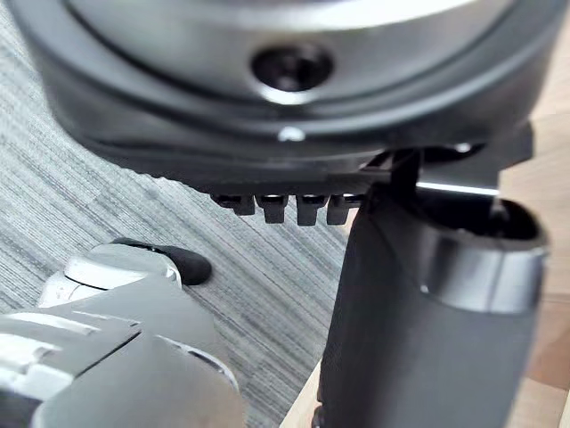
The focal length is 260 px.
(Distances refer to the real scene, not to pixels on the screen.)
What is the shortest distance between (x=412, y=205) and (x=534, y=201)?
34.0 cm

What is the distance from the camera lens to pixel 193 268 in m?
0.563

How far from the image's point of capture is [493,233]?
5.2 cm

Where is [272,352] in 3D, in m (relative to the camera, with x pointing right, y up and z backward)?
(-0.059, -0.281, -0.615)

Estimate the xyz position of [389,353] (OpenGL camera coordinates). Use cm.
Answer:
(1.6, -2.2, -4.8)

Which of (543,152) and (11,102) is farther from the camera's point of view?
(11,102)

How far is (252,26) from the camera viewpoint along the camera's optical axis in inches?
1.61

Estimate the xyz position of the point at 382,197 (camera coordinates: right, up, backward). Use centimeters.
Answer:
(1.8, 0.7, -5.8)

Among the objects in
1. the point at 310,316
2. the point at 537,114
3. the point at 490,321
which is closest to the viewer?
the point at 490,321

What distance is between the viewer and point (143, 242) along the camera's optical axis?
1.786 feet

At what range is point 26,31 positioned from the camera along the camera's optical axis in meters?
0.043

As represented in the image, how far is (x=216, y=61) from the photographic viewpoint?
1.76 inches

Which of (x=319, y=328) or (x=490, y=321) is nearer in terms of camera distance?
(x=490, y=321)

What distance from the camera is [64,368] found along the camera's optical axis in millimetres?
91

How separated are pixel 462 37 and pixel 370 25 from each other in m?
0.016

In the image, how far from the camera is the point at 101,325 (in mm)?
134

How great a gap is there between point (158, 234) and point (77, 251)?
142 millimetres

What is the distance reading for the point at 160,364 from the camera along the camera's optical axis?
0.393 feet

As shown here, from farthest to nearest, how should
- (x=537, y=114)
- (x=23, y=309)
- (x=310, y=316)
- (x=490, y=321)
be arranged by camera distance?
(x=310, y=316)
(x=23, y=309)
(x=537, y=114)
(x=490, y=321)

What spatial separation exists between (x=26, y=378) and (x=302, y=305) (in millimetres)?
592

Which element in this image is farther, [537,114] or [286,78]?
[537,114]

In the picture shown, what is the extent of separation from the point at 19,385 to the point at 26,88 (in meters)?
0.657

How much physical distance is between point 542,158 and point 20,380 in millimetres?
391
